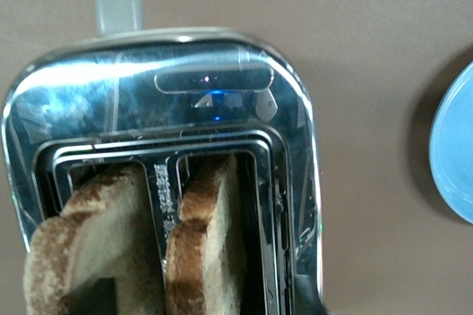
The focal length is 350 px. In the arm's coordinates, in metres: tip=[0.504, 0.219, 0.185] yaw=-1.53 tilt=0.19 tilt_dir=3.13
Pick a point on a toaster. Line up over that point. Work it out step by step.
Toaster: pixel (159, 99)
Spot straight below the gripper: (205, 287)
Offset right in the image: about -0.017 m
Offset up in the image: about 0.088 m
Image right, in the arm's axes = (cos(yaw), sin(yaw)) = (cos(-1.53), sin(-1.53)) = (0.041, -0.999)
Image up, in the arm's axes = (-sin(yaw), cos(yaw)) = (0.999, 0.041)
Move = offset right * image right + offset up * image up = -0.017 * (0.041, -0.999) + 0.088 * (0.999, 0.041) = (0.087, 0.021) m
New position = tip + move = (0.504, 0.219) + (0.087, 0.021) = (0.591, 0.240) m
Length of the move = sqrt(0.087^2 + 0.021^2) = 0.089 m
Lined up before the move (within 0.02 m)? 0.089 >= 0.02, so no
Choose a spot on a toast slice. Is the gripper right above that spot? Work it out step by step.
Toast slice: pixel (205, 256)
Spot straight below the gripper: (205, 287)
Offset right in the image: about 0.002 m
Offset up in the image: about 0.026 m
Image right, in the arm's axes = (cos(yaw), sin(yaw)) = (cos(-1.53), sin(-1.53)) = (0.041, -0.999)
Image up, in the arm's axes = (-sin(yaw), cos(yaw)) = (0.999, 0.041)
Move = offset right * image right + offset up * image up = 0.002 * (0.041, -0.999) + 0.026 * (0.999, 0.041) = (0.026, -0.001) m
New position = tip + move = (0.504, 0.219) + (0.026, -0.001) = (0.530, 0.218) m
Length of the move = sqrt(0.026^2 + (-0.001)^2) = 0.026 m
Lined up (within 0.02 m)? 0.026 >= 0.02, so no
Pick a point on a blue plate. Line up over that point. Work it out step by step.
Blue plate: pixel (470, 139)
Spot straight below the gripper: (205, 287)
Offset right in the image: about 0.248 m
Offset up in the image: about 0.023 m
Image right, in the arm's axes = (cos(yaw), sin(yaw)) = (cos(-1.53), sin(-1.53)) = (0.041, -0.999)
Image up, in the arm's axes = (-sin(yaw), cos(yaw)) = (0.999, 0.041)
Move = offset right * image right + offset up * image up = 0.248 * (0.041, -0.999) + 0.023 * (0.999, 0.041) = (0.033, -0.247) m
New position = tip + move = (0.504, 0.219) + (0.033, -0.247) = (0.537, -0.028) m
Length of the move = sqrt(0.033^2 + (-0.247)^2) = 0.249 m
Lined up before the move (within 0.02 m)? 0.249 >= 0.02, so no
